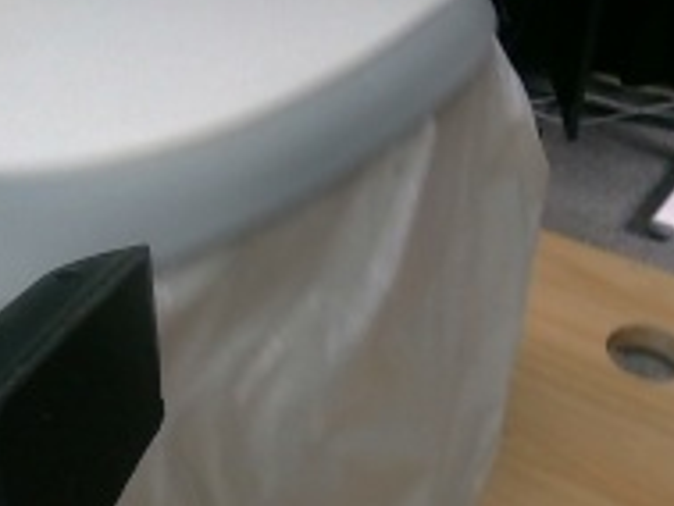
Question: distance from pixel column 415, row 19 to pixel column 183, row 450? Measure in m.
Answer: 0.106 m

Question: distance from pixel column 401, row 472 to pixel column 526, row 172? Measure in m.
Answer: 0.096 m

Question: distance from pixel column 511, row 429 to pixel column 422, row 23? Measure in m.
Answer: 0.280 m

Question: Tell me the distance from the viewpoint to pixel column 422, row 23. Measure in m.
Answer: 0.174 m

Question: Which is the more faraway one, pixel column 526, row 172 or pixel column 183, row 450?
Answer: pixel column 526, row 172

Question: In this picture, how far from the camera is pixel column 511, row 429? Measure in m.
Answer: 0.402 m

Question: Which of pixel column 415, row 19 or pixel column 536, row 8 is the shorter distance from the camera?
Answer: pixel column 415, row 19

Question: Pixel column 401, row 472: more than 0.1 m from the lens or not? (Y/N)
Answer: Y

